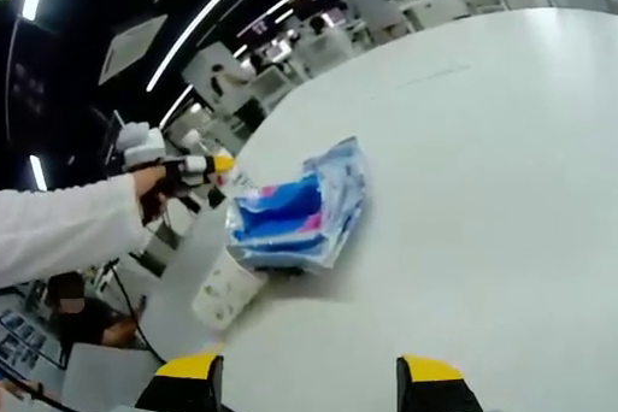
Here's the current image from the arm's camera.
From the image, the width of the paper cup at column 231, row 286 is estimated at 5.3 centimeters.
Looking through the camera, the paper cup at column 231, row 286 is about 25.1 centimeters away.
